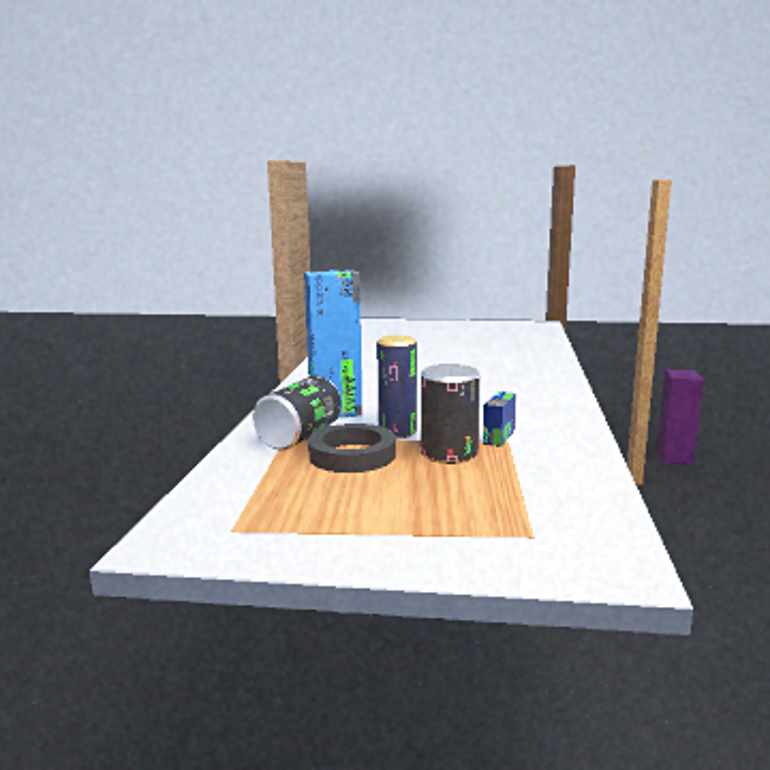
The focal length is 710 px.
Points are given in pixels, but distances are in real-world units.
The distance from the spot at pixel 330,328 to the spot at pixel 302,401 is 14cm.
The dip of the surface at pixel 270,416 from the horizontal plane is 90 deg.
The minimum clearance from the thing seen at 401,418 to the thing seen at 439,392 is 4cm.
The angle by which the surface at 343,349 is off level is 90 deg.
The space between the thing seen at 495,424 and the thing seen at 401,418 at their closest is 10cm.
